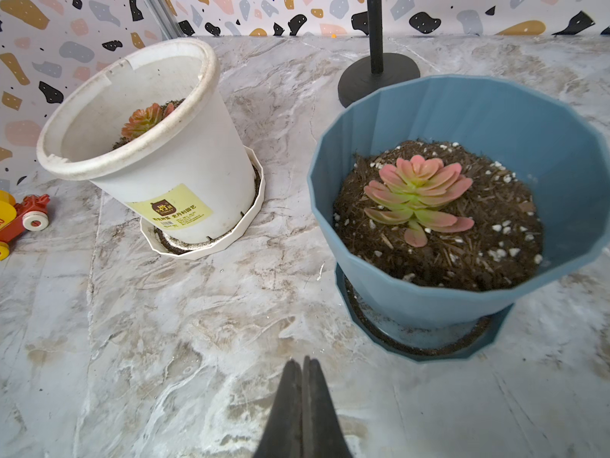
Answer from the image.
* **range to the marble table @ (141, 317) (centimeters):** 27.4
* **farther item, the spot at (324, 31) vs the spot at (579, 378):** spot at (324, 31)
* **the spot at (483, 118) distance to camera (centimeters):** 16.6
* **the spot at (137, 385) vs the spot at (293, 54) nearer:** spot at (137, 385)
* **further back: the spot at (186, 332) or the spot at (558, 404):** spot at (186, 332)
